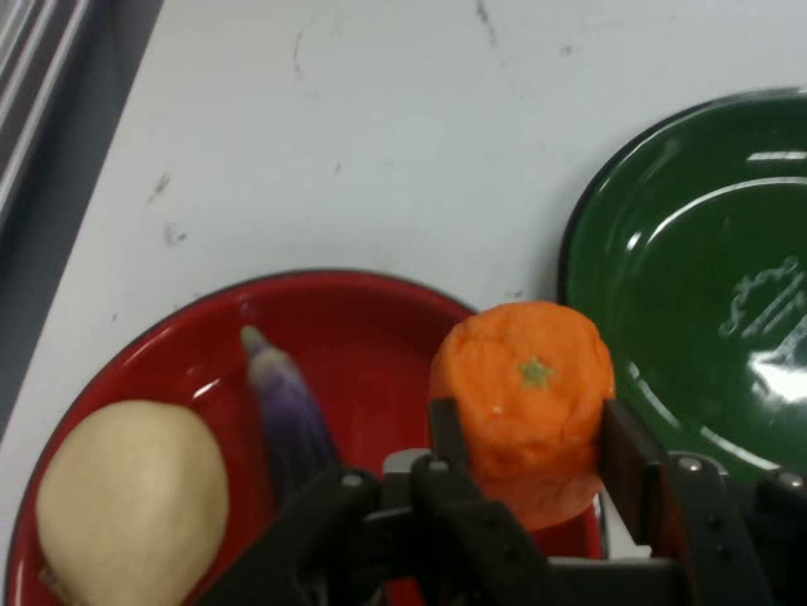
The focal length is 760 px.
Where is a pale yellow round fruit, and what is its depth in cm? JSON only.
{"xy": [134, 499], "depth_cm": 29.1}
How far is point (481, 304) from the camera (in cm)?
37.7
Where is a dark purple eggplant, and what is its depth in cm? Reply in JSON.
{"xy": [293, 424], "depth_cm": 32.3}
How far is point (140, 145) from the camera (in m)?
0.456
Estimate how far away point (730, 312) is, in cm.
35.4
